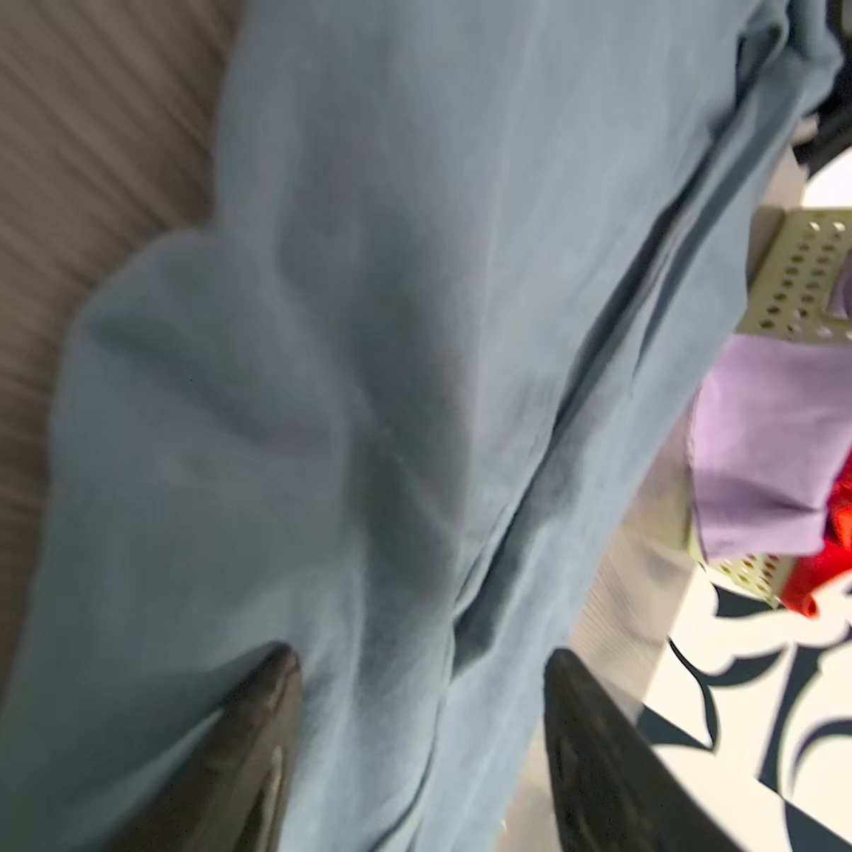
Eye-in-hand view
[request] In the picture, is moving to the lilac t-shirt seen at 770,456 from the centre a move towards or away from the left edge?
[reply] away from
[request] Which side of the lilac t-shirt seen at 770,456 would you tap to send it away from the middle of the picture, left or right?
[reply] left
